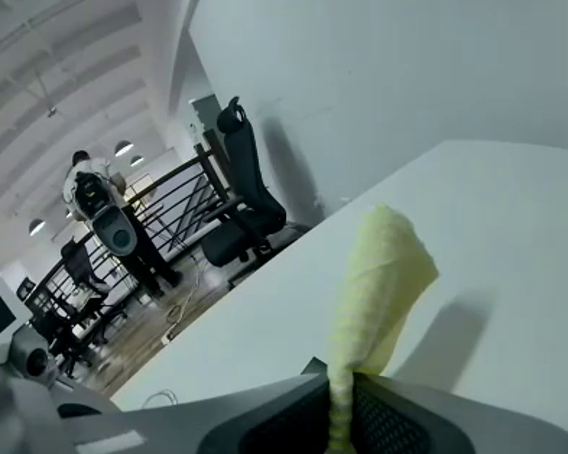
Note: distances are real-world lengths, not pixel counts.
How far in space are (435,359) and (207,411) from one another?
4.79 inches

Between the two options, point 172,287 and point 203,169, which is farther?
point 203,169

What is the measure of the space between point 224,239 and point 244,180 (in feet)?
1.268

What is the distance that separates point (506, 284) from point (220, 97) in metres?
2.397

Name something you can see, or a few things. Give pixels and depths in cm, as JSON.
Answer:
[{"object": "cloth", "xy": [367, 285], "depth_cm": 9.5}]

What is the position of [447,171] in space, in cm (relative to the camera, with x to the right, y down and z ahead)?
(25.5, -10.2, 28.9)

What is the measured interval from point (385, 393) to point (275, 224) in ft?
4.443

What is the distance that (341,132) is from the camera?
3.129 ft

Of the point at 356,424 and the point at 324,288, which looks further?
the point at 324,288

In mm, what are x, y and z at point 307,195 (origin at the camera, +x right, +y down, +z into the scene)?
(154, -215, 1513)

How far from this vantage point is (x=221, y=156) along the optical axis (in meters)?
3.284

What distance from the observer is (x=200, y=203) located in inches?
148.70

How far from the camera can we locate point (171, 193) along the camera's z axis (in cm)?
338.9

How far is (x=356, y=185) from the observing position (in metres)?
1.046

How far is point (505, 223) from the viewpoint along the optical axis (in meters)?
0.145

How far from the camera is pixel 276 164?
5.427ft

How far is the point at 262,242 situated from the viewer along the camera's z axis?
126.2 centimetres

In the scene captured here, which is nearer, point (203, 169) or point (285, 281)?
point (285, 281)
